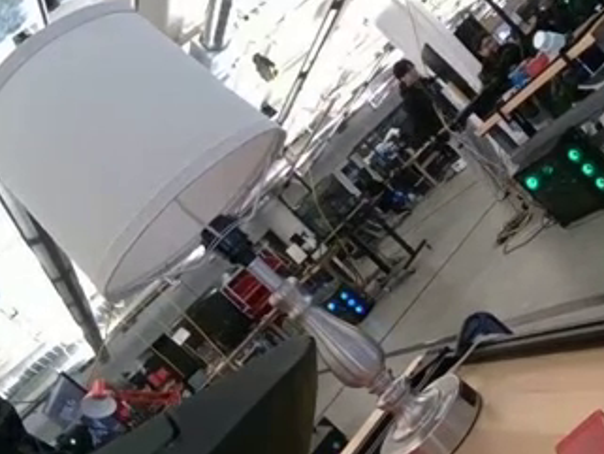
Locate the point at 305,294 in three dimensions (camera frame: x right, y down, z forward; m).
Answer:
(0.007, 0.074, 0.671)

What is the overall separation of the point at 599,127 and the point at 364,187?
6.423 ft

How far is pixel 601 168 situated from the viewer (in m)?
3.184

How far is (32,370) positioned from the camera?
510.3 centimetres

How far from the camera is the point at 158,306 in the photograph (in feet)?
15.707

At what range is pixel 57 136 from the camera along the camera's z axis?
1.980ft

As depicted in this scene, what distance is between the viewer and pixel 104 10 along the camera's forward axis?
654mm

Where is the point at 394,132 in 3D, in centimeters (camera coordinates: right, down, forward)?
(77.7, -77.7, 506.1)

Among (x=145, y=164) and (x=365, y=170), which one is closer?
(x=145, y=164)

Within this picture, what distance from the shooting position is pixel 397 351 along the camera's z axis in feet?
14.766

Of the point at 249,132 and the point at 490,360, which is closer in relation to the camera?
the point at 249,132

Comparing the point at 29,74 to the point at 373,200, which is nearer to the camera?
the point at 29,74

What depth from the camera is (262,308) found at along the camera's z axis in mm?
4696

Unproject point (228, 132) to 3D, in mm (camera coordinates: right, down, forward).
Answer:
(-64, -87, 599)

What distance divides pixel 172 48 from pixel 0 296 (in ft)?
16.179

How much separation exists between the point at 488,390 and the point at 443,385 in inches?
2.03

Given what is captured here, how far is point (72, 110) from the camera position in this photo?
23.68 inches

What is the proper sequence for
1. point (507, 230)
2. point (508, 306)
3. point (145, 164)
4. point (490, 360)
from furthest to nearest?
point (507, 230)
point (508, 306)
point (490, 360)
point (145, 164)

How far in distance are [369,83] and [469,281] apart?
5.855 ft

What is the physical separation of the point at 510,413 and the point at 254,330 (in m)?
4.213

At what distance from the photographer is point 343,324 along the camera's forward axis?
66.8cm

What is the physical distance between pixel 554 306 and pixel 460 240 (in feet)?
8.030

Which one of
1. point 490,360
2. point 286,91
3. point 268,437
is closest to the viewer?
point 268,437
